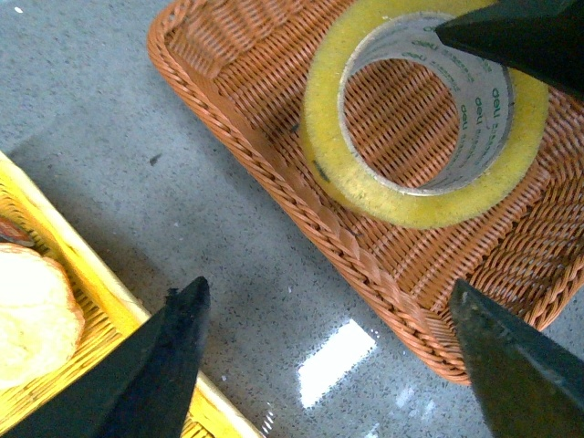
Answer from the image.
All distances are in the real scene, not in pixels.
**Pixel (174, 285) to pixel (253, 305), how far?**
6.3 cm

**Pixel (542, 210) to pixel (473, 175), how far?**
18.1 cm

**Pixel (58, 366) to pixel (431, 266), how far?**
27.1 cm

**distance camera pixel (174, 285)**
28.4 cm

**Which one is farther, camera-wise: pixel (542, 210) or pixel (473, 175)?**
pixel (542, 210)

